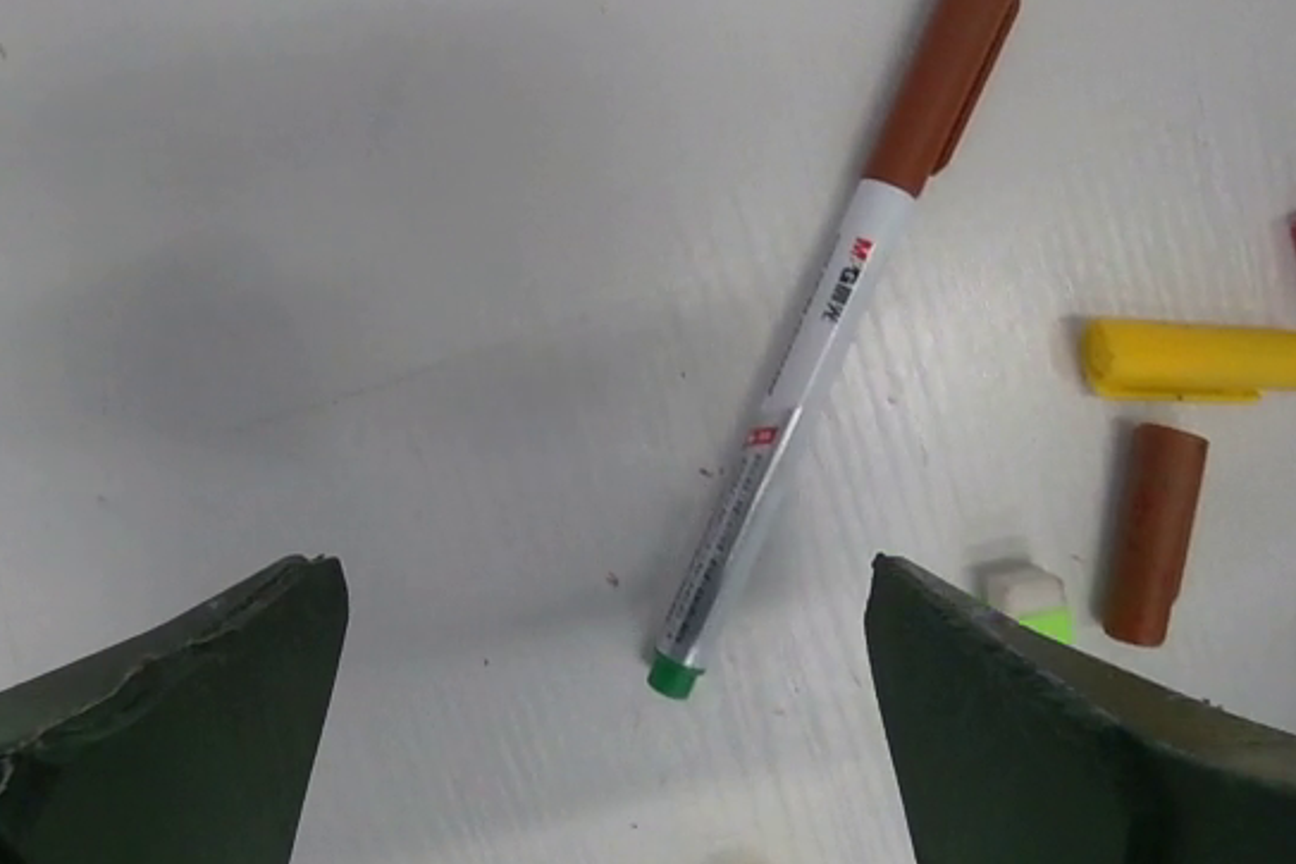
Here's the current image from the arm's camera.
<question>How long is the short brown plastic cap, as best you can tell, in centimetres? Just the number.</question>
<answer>4.1</answer>
